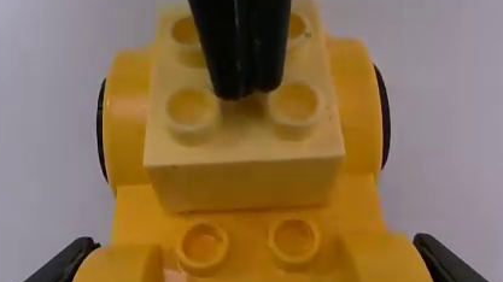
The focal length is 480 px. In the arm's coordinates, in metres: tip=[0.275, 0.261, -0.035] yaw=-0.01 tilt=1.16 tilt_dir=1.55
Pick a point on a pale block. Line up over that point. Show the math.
Pale block: at (244, 164)
Where the gripper would land: (257, 264)
Gap right in the picture ~ -0.002 m
Gap up in the picture ~ 0.006 m
Picture right, in the arm's axes = (cos(yaw), sin(yaw)) = (cos(-0.01), sin(-0.01)) = (1.000, -0.010)
Picture up, in the arm's axes = (-sin(yaw), cos(yaw)) = (0.010, 1.000)
Move = gap right * picture right + gap up * picture up = -0.002 * (1.000, -0.010) + 0.006 * (0.010, 1.000) = (-0.002, 0.006) m
Goal = tip + move = (0.275, 0.261) + (-0.002, 0.006) = (0.273, 0.267) m
Distance to move = sqrt((-0.002)**2 + 0.006**2) = 0.006 m
Already lined up (within 0.02 m)? 0.006 < 0.02, so yes
